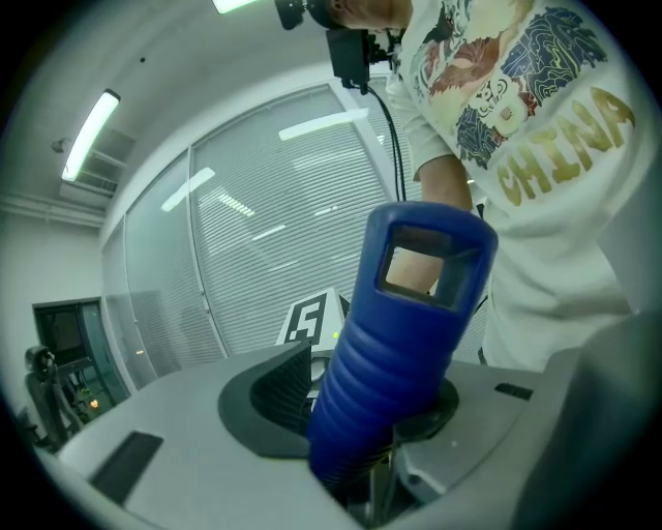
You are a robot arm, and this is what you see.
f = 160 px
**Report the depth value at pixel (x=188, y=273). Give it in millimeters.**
905 millimeters, roughly.

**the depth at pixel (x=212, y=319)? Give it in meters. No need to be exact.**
Its depth is about 0.89 meters.

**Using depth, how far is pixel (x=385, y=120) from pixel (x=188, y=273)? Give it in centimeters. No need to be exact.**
180 centimeters or so.

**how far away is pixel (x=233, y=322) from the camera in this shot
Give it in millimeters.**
About 885 millimeters.

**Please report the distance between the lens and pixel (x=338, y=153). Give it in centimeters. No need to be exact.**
I'd say 86 centimeters.

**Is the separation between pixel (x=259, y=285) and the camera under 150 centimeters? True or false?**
True

